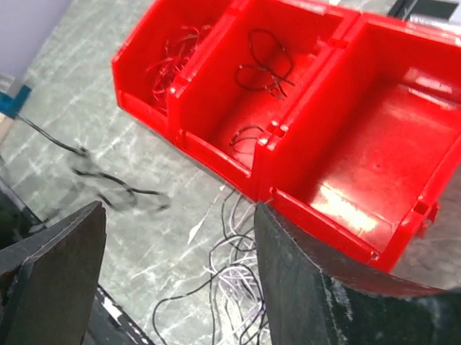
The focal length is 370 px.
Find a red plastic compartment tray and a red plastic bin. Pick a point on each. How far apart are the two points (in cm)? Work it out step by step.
Red plastic compartment tray: at (340, 114), depth ≈ 34.2 cm
Red plastic bin: at (388, 119), depth ≈ 33.7 cm
Difference in the image plane ≈ 4.3 cm
Depth difference = 34.2 - 33.7 = 0.5 cm
Straight-line distance = √(difference in the image plane² + depth difference²) = √(4.3² + 0.5²) = 4.3 cm
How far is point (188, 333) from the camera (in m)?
0.359
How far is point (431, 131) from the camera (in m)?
0.315
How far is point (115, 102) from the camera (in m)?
0.538
